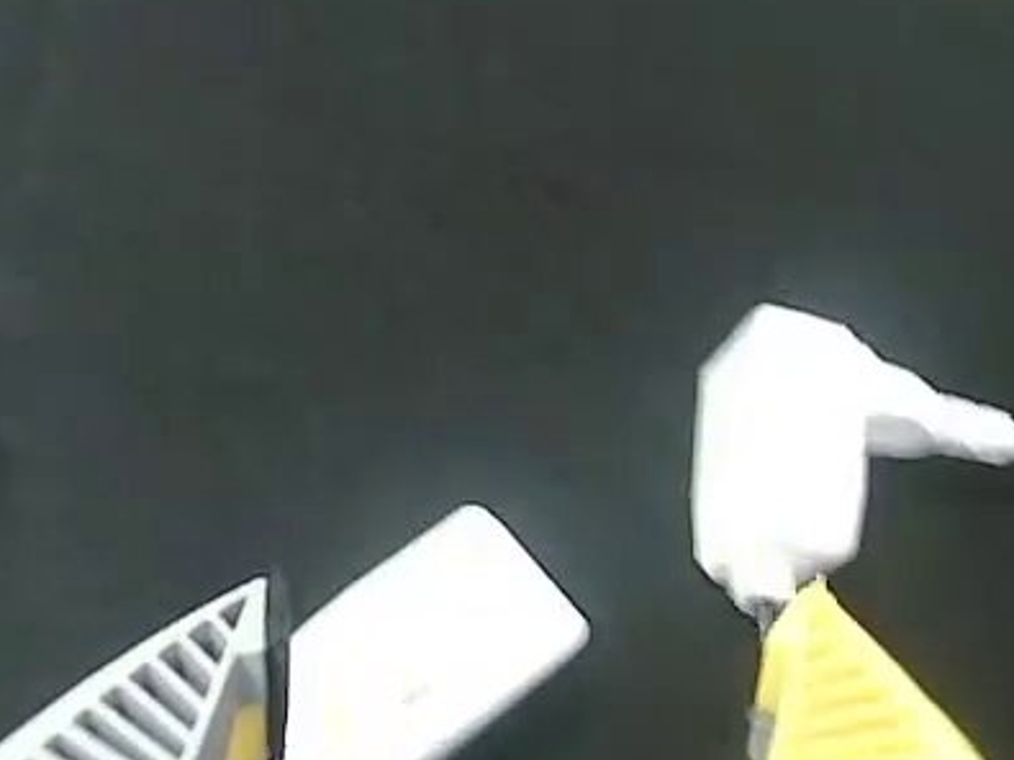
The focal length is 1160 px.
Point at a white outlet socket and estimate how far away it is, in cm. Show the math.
Position in the image: (429, 661)
Edge pixels: (344, 592), (464, 743)
Size in the image = sqrt((464 - 344)**2 + (743 - 592)**2) = 193 px
Physical size ~ 3.2 cm
Distance = focal length * physical size / size in the image = 1160 * 3.2 / 193 = 19.2 cm
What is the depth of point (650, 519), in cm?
23.7
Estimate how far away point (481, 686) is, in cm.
19.4
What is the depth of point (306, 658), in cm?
19.6
